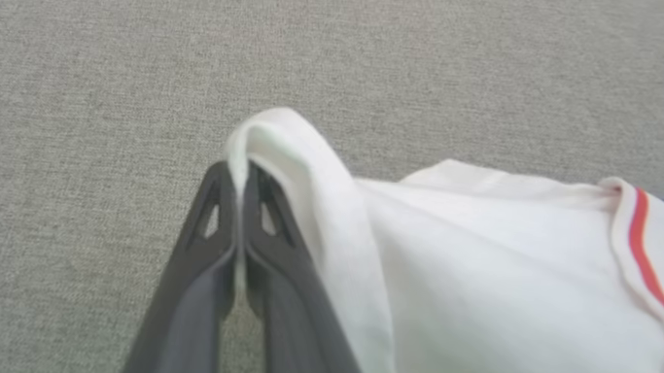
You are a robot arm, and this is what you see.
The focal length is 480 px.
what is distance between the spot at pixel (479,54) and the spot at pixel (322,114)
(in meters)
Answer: 0.092 m
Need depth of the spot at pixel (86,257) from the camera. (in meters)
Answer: 0.137 m
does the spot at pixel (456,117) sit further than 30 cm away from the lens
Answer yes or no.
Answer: no
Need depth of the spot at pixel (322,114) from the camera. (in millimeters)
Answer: 192 mm
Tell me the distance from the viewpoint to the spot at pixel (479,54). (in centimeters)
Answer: 23.8 cm
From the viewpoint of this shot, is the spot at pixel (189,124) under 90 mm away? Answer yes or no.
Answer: no
